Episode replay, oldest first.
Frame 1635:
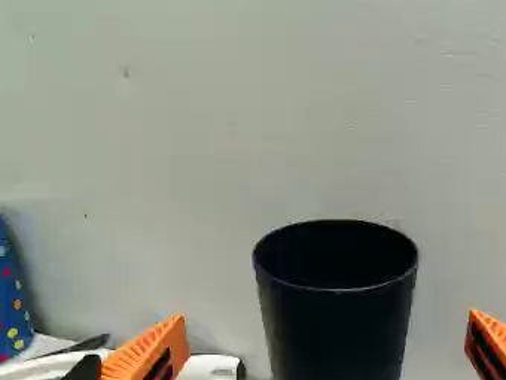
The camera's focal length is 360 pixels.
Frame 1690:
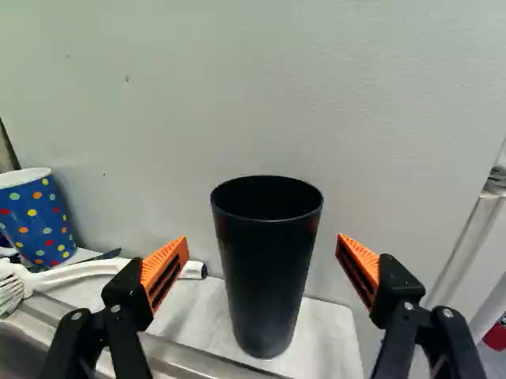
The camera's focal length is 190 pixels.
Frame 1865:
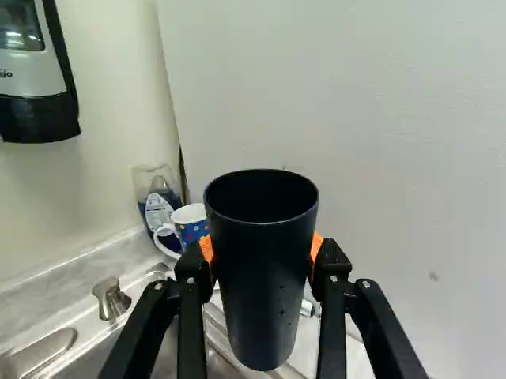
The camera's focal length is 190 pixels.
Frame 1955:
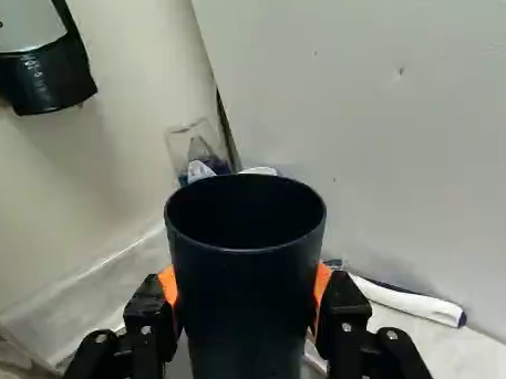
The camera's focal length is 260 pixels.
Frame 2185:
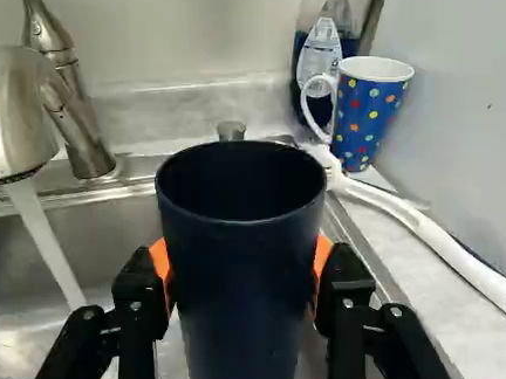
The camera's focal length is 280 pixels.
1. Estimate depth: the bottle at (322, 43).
~376 mm
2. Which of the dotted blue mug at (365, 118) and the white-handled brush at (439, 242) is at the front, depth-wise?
The white-handled brush
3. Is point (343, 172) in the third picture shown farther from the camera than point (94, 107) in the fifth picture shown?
No
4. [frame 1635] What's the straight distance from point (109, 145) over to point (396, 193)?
~225 mm
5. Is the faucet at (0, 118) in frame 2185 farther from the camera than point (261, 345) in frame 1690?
No
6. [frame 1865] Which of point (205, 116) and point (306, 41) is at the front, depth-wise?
Point (306, 41)
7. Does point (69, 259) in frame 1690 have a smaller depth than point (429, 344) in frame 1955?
No
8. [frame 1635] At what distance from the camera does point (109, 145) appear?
~312 mm
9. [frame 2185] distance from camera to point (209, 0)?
~374 mm
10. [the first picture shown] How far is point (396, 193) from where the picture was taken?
~214 mm
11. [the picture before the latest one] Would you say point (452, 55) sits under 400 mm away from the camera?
Yes
